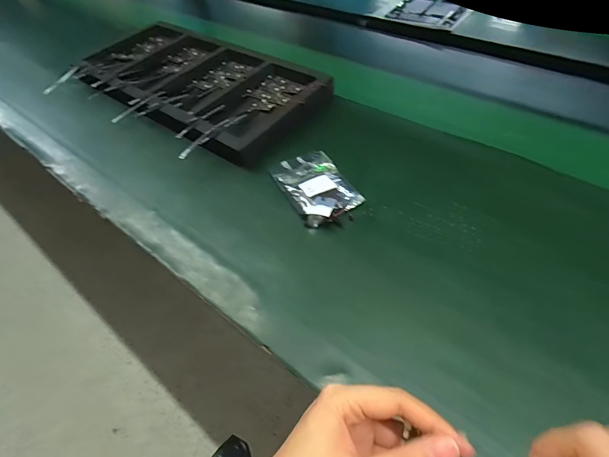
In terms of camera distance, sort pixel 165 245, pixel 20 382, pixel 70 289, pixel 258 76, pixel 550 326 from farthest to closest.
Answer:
pixel 70 289 > pixel 20 382 > pixel 258 76 > pixel 165 245 > pixel 550 326

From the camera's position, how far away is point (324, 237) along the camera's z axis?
39.8 cm

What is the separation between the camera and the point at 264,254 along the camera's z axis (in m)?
0.39

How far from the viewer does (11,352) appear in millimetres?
1090

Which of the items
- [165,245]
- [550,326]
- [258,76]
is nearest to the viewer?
[550,326]

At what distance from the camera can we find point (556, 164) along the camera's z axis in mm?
866

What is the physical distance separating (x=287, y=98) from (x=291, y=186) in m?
0.21

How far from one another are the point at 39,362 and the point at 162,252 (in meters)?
1.04

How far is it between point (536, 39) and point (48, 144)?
3.570 feet

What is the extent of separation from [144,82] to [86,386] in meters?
0.91

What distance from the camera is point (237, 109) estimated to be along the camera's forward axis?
56.7 cm

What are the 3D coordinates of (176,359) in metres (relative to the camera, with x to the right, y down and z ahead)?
(-0.555, 0.567, 1.467)

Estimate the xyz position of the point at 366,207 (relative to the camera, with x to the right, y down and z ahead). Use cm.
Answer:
(7.6, -2.6, 41.4)

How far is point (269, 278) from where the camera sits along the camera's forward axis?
36.6cm

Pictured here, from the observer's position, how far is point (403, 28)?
2.640ft

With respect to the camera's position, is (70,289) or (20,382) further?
(70,289)

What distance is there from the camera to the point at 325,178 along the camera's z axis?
17.57 inches

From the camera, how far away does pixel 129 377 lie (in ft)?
3.33

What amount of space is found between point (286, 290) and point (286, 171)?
182 mm

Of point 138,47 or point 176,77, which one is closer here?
point 176,77

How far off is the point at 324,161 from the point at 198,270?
225mm

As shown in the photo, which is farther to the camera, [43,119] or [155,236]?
[43,119]

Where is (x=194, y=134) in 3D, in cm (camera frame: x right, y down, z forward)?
(-16.1, -13.8, 49.6)
